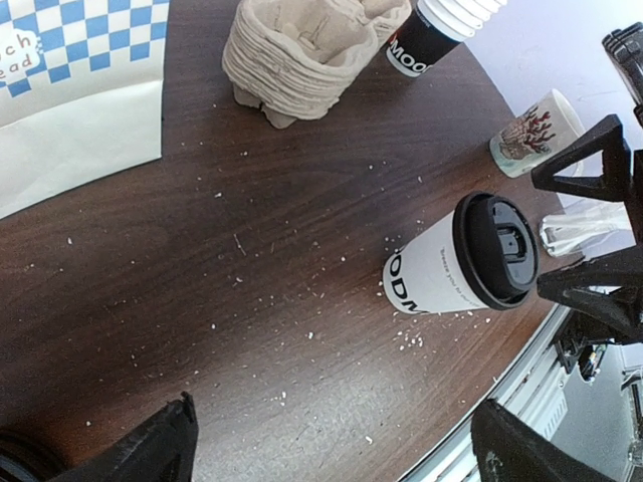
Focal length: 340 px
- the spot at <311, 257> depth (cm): 27.7
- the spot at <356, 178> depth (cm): 32.5
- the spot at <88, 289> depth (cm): 19.0
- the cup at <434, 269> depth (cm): 22.9
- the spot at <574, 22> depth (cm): 44.2
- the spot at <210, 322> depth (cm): 22.4
